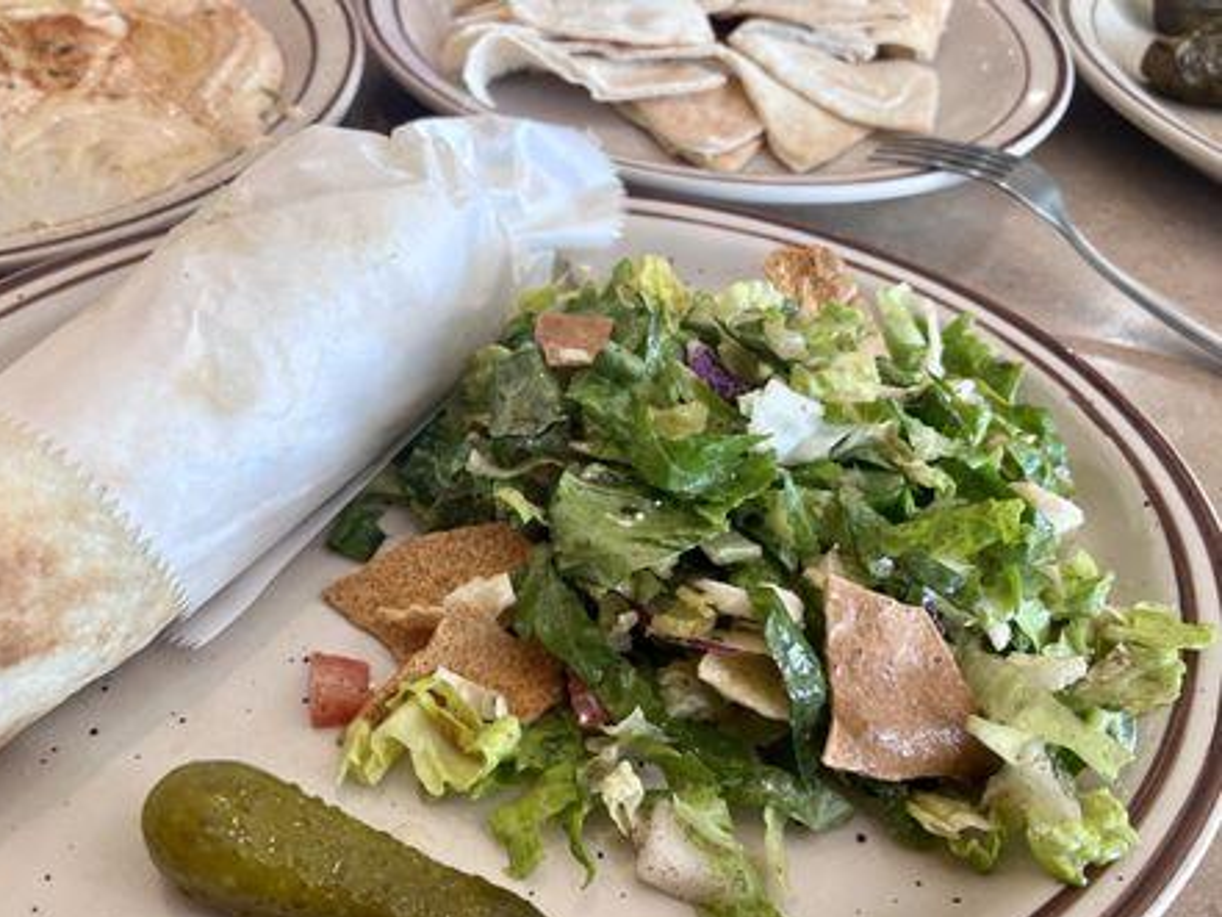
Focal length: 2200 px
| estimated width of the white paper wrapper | 65 mm |
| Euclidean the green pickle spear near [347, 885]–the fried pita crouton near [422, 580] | 94 mm |
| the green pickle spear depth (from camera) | 399 mm |
